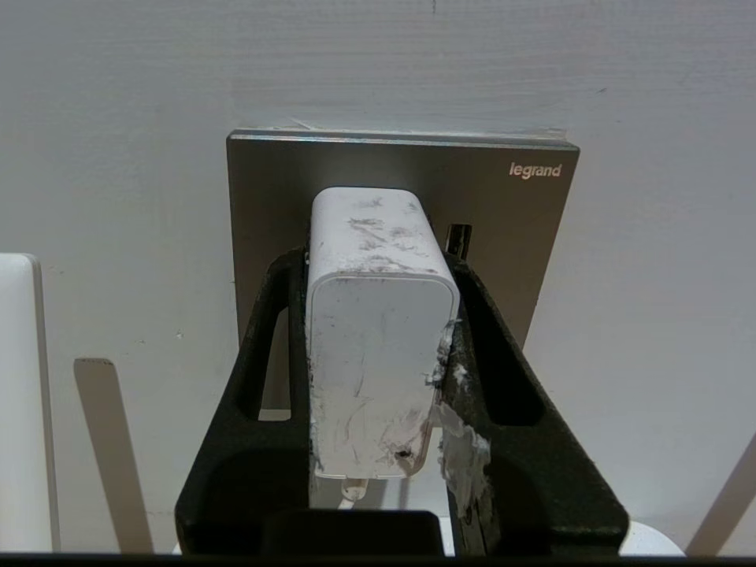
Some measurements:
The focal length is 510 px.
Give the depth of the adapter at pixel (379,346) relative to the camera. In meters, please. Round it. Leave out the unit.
0.10
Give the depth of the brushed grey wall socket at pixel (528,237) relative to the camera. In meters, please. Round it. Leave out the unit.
0.14
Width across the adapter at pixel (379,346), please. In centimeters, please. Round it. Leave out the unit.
3
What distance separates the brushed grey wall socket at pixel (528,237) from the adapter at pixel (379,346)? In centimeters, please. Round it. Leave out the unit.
6
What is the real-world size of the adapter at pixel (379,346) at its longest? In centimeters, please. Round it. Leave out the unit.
7
